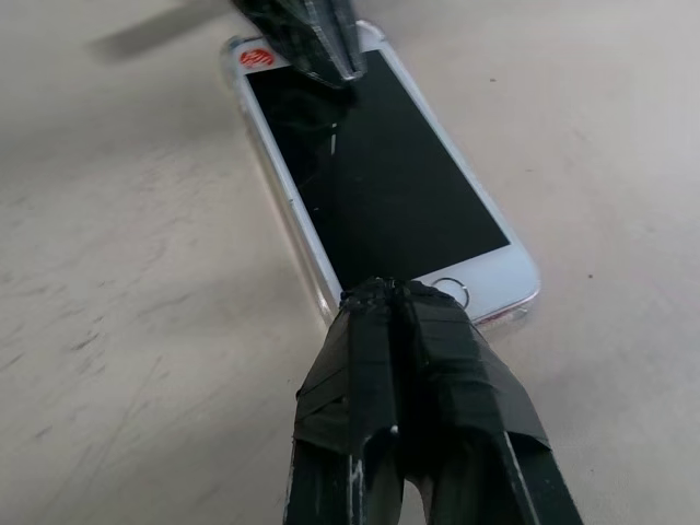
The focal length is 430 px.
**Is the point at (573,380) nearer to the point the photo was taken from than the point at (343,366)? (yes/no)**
No

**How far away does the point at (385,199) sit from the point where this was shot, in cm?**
12.7 centimetres

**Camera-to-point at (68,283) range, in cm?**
11.1 centimetres

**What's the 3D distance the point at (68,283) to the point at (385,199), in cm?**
8.8 centimetres

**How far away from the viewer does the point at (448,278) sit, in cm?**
11.7 centimetres

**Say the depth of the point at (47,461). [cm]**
9.2 centimetres

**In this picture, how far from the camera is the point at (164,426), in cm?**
9.8 centimetres

